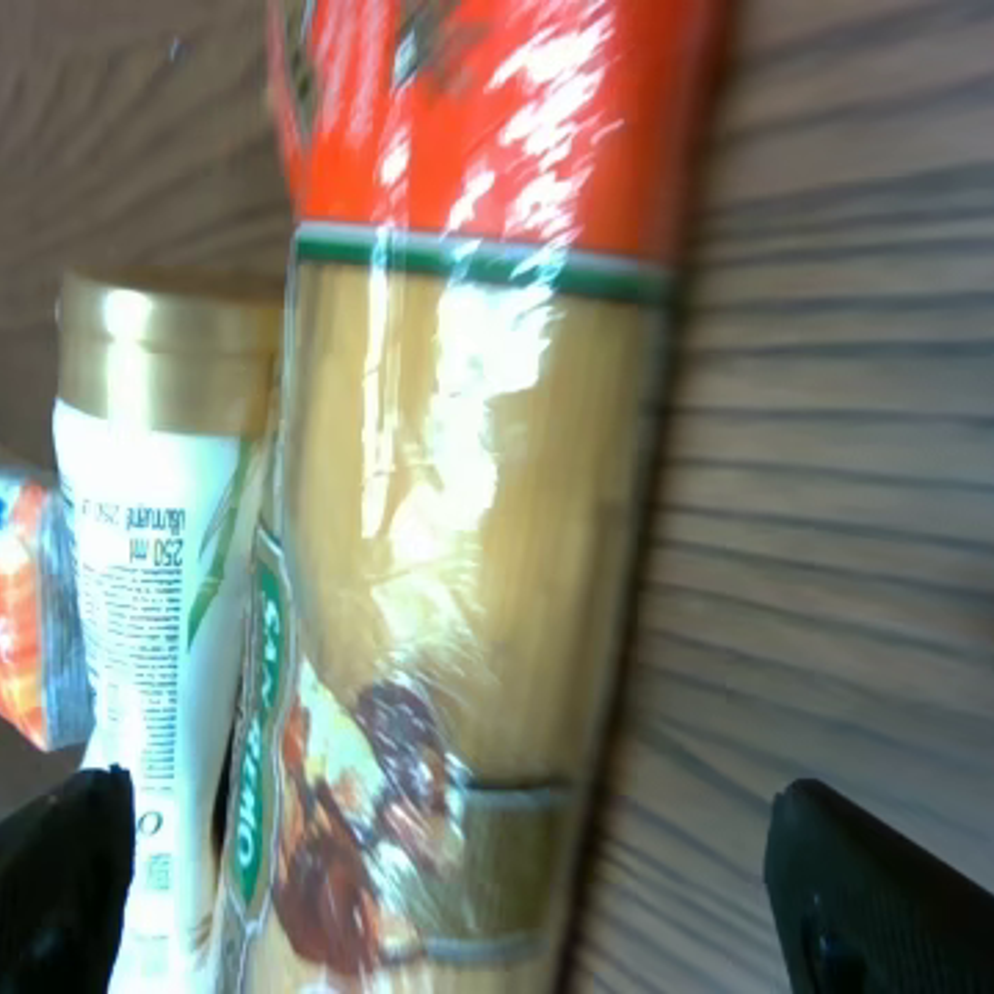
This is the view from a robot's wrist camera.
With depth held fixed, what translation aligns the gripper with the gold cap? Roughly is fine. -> Left by 54 mm / up by 29 mm
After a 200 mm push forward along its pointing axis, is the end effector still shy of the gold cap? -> No
